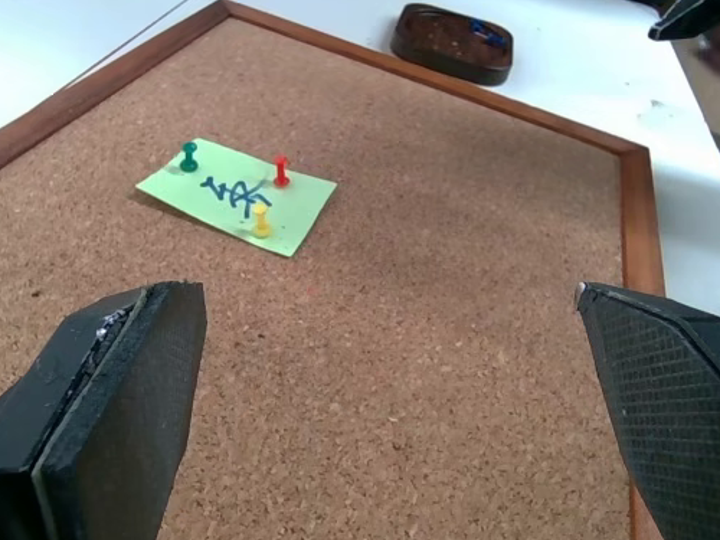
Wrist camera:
Q: Compare the spot at 490,331 with the spot at 352,382: which one is closer to the camera?
A: spot at 352,382
Q: Tell me the distance from the viewpoint to the spot at 333,285. (Unit: m) Leave out the unit.
A: 0.22
Q: am i right that the spot at 176,363 is further from camera than the spot at 677,143
(yes/no)
A: no
Q: what depth is the spot at 234,159 at
(Unit: m) Leave out the unit.
A: 0.26
Q: What's the camera's distance to the spot at 64,136 (m)? Leave out the unit.
A: 0.25
Q: Quick check: how far is the spot at 333,285 from the spot at 677,143 (m)? Leave out the unit.
A: 0.31
